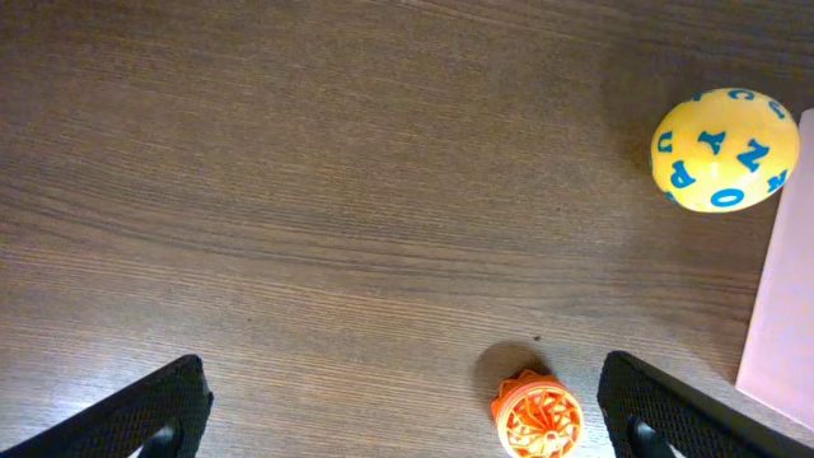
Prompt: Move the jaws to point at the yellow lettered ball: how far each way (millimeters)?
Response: 156mm to the right; 20mm up

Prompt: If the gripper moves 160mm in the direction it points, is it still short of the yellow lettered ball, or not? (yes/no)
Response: no

